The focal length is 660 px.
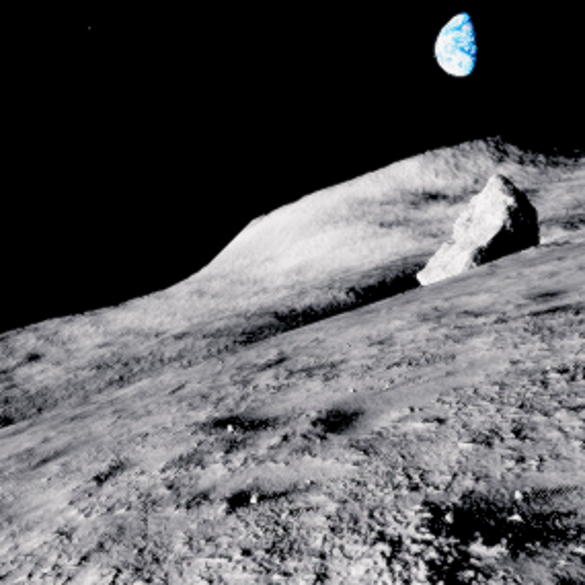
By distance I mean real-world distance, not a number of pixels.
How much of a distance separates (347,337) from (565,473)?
7.91m

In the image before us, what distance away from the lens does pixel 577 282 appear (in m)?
8.03

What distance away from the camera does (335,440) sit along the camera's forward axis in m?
4.04

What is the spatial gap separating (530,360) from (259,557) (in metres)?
2.67

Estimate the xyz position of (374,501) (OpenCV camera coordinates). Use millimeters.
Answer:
(296, 834, 2853)

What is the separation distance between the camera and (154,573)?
2749mm

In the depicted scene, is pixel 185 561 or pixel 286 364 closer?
pixel 185 561

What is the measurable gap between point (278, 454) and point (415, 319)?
606cm

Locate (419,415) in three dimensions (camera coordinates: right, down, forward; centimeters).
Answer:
(68, 69, 404)

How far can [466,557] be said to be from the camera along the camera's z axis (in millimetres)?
2206

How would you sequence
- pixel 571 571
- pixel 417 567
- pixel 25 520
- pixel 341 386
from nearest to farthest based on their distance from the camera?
pixel 571 571, pixel 417 567, pixel 25 520, pixel 341 386

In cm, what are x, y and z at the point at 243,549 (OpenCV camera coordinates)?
(-23, 102, 276)

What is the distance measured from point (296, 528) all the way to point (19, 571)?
61.9 inches

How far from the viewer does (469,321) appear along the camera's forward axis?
25.3 ft

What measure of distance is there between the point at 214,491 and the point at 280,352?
8.35m

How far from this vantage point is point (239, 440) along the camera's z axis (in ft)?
16.4

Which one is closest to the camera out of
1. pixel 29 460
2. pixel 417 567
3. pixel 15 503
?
pixel 417 567

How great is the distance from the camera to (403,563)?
2277 mm

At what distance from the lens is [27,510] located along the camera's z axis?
473 centimetres

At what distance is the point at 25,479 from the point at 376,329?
568 cm

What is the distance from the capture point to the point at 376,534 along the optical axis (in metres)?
2.54

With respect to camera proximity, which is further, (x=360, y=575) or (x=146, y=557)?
(x=146, y=557)
